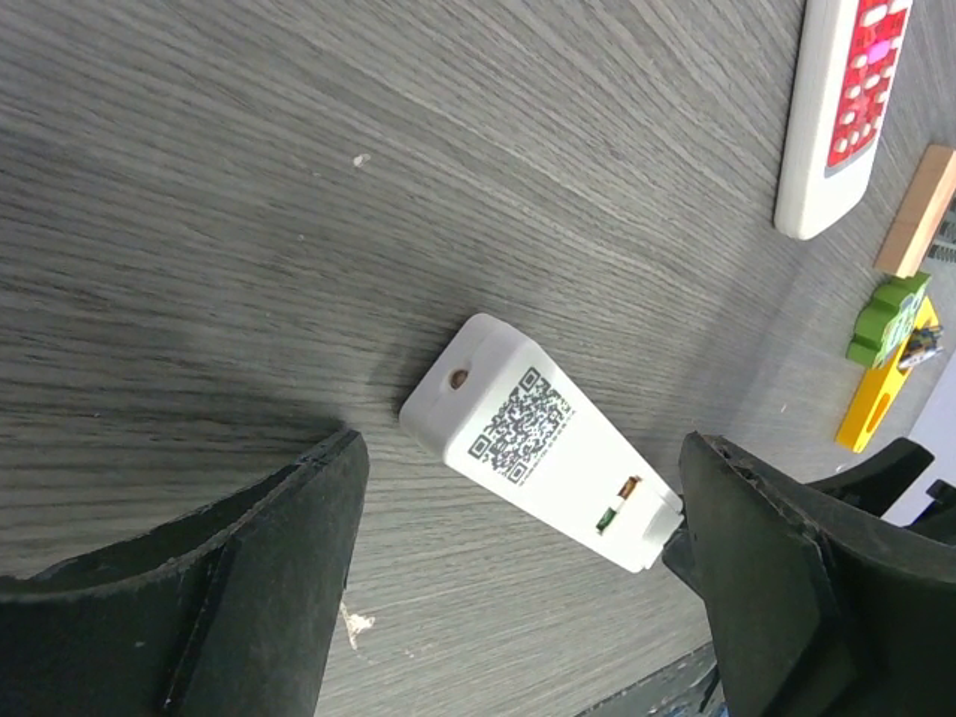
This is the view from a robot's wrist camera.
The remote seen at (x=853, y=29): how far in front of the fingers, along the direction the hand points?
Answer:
13.3 centimetres along the approach axis.
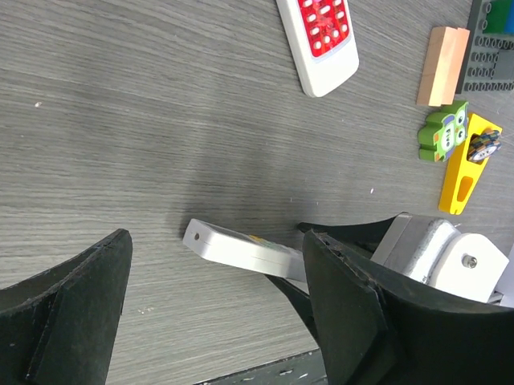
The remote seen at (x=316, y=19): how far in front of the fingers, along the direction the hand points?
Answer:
16.6 centimetres along the approach axis.
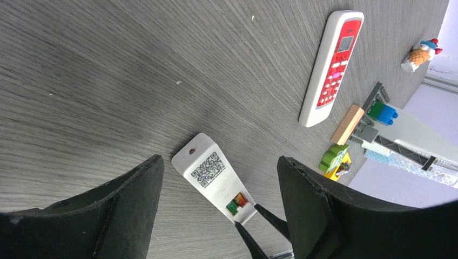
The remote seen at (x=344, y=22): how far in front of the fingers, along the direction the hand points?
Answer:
14.4 centimetres along the approach axis.
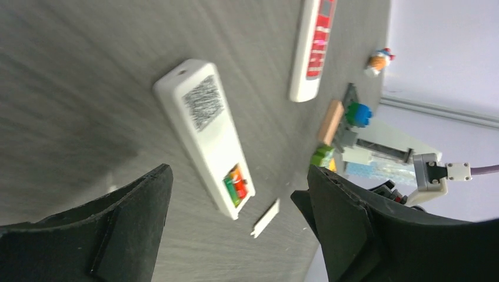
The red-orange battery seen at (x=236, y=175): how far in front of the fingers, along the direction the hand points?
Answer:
3.6 centimetres along the approach axis.
